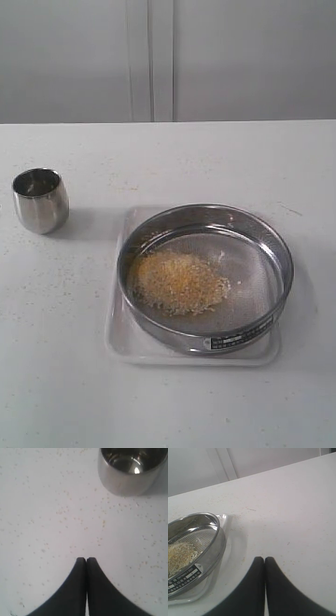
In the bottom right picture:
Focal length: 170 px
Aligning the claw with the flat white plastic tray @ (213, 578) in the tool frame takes 8.4 centimeters left and 12.9 centimeters down.
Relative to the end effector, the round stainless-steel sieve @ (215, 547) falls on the left.
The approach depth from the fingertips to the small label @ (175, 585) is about 12.5 centimeters.
